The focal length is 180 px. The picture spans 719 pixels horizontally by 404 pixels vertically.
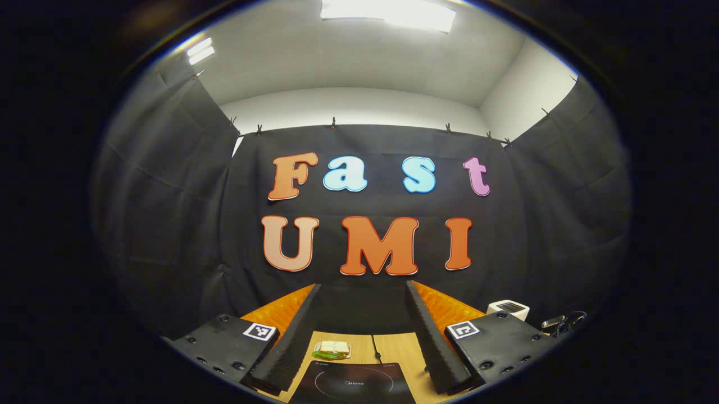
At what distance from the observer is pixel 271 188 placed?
918 millimetres

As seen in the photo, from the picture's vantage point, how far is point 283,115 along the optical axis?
1942 millimetres

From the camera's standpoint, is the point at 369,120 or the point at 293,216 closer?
the point at 293,216

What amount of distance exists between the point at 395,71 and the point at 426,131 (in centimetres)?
157.6

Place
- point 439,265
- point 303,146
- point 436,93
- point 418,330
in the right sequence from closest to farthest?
point 418,330 < point 439,265 < point 303,146 < point 436,93

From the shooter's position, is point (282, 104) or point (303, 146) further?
point (282, 104)

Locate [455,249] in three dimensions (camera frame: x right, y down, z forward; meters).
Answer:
(0.457, 0.237, 0.726)

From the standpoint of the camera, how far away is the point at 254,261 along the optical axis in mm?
800

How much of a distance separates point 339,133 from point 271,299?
3.808 feet

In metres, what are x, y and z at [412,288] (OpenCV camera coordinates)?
(0.044, 0.077, 0.126)

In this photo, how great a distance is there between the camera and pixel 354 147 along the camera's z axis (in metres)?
0.99

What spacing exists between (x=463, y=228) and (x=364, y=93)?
90.48 inches

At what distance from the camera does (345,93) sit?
2029 millimetres

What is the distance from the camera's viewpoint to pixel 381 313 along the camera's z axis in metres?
0.70

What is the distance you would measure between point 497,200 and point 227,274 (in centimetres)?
154.5

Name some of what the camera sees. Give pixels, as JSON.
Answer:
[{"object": "induction cooktop", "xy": [354, 384]}, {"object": "sandwich", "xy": [331, 349]}]

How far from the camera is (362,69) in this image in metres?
1.71

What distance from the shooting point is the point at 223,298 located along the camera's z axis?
628 mm
